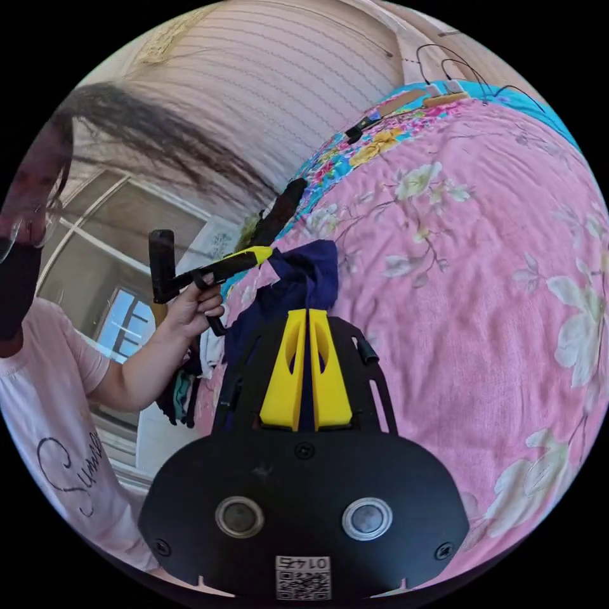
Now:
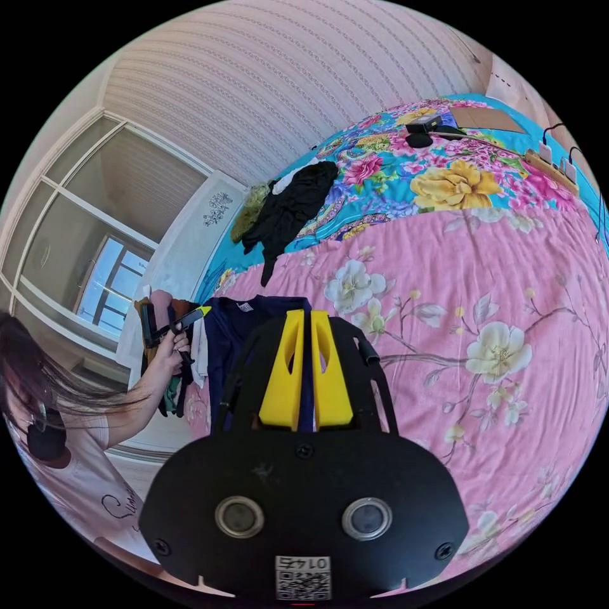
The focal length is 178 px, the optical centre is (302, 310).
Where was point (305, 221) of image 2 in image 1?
[287, 219]
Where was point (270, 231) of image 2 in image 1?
[261, 240]
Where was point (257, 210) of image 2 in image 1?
[252, 233]
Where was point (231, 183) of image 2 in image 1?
[227, 224]
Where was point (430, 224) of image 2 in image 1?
[360, 170]
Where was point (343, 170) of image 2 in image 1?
[310, 180]
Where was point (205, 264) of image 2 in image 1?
hidden
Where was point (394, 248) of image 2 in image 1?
[340, 191]
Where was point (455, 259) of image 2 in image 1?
[376, 172]
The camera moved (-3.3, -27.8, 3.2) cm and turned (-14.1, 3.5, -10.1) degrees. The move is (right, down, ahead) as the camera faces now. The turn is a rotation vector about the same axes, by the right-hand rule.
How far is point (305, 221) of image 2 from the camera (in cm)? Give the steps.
In image 1: (287, 219)
Lens distortion: too large to triangulate
Depth by eye ~ 59.4 cm
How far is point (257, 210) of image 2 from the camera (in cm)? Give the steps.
In image 1: (252, 233)
Lens distortion: too large to triangulate
Depth by eye ~ 96.8 cm
